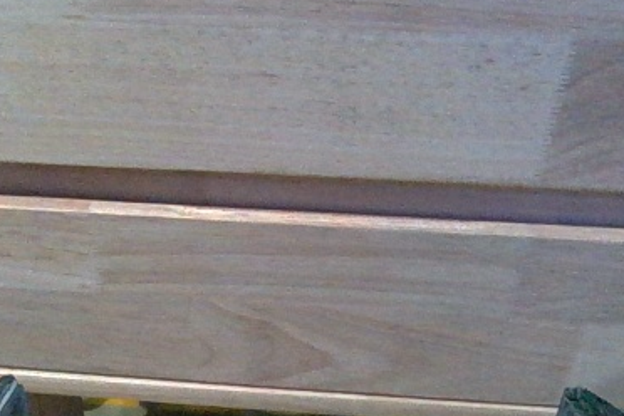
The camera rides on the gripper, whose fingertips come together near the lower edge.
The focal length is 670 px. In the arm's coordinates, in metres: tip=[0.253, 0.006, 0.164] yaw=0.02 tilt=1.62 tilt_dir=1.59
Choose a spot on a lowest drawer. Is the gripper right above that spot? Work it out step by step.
Lowest drawer: pixel (301, 299)
Spot straight below the gripper: below the picture
Gap right in the picture ≈ 0.039 m
Gap up in the picture ≈ 0.280 m
Picture right, in the arm's axes = (cos(yaw), sin(yaw)) = (cos(0.02), sin(0.02)) = (1.000, 0.020)
Picture up, in the arm's axes = (-sin(yaw), cos(yaw)) = (-0.020, 1.000)
Move = gap right · picture right + gap up · picture up = 0.039 · (1.000, 0.020) + 0.280 · (-0.020, 1.000) = (0.033, 0.281) m
New position = tip + move = (0.253, 0.006) + (0.033, 0.281) = (0.286, 0.287) m
Length of the move = √(0.033² + 0.281²) = 0.283 m
Lined up (within 0.02 m)? 0.283 ≥ 0.02, so no
